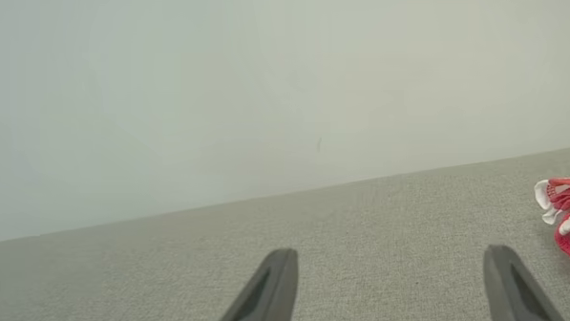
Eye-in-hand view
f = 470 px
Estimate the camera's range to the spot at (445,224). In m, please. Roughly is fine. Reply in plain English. From the viewpoint of this photo, the spot at (445,224) is 0.34 m away.
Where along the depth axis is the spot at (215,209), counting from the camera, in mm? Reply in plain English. From where the picture was taken, the spot at (215,209) is about 517 mm away.
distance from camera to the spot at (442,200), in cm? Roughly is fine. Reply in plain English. The range from the camera to the spot at (442,200) is 39 cm.
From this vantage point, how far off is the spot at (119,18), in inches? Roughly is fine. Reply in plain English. In this image, the depth of the spot at (119,18) is roughly 26 in.
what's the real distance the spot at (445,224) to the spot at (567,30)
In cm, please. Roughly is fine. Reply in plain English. The real-world distance between the spot at (445,224) and the spot at (567,30) is approximately 35 cm.
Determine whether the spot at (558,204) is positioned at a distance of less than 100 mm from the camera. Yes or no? No
